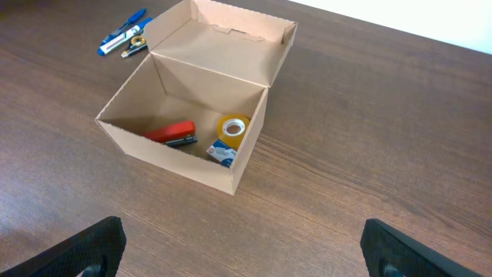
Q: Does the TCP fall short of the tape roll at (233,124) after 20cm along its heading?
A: yes
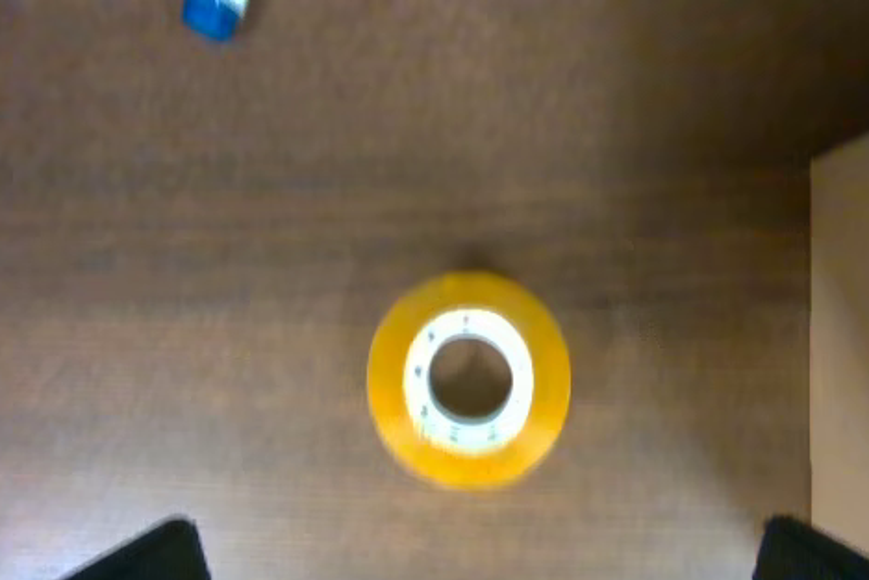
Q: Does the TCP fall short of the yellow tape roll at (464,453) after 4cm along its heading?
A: yes
